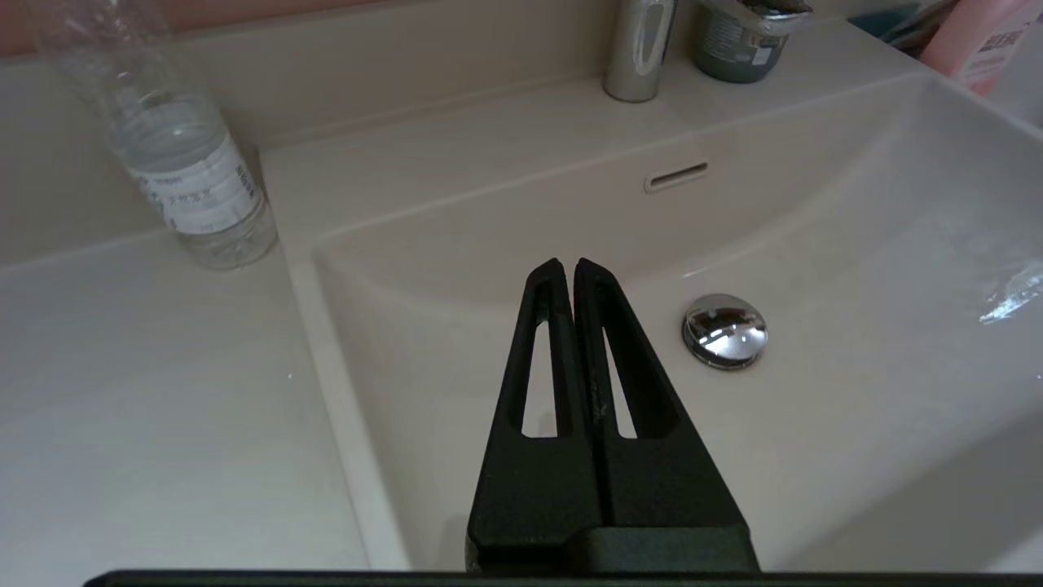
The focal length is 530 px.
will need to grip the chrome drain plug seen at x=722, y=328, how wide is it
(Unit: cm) 6.7 cm or so.
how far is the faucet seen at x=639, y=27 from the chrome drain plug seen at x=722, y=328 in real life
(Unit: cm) About 24.5 cm, straight-line.
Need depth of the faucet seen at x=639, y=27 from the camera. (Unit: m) It's about 0.396 m away.
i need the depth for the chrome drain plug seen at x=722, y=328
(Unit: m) The chrome drain plug seen at x=722, y=328 sits about 0.430 m away.
